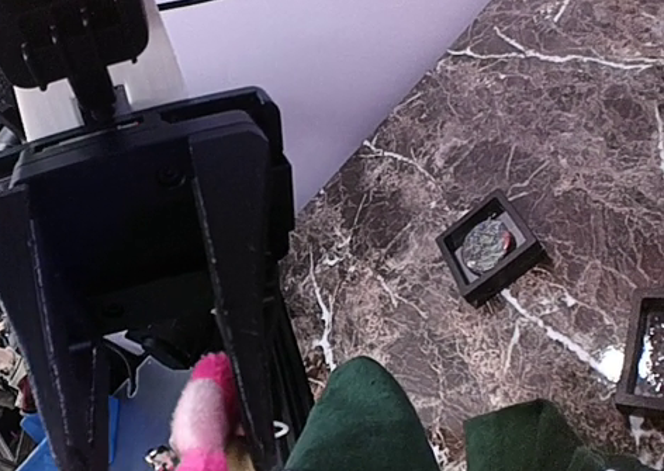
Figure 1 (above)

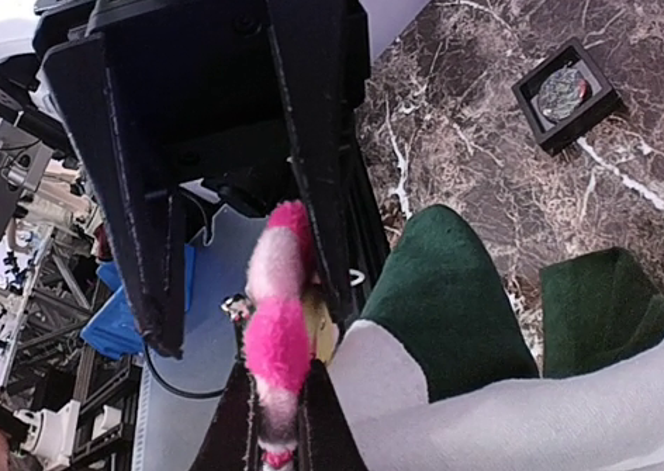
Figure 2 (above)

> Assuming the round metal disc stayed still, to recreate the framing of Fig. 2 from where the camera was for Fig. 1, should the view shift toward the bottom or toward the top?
toward the bottom
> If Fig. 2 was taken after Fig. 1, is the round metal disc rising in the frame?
yes
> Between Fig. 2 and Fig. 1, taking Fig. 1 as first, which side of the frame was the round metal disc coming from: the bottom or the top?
the bottom
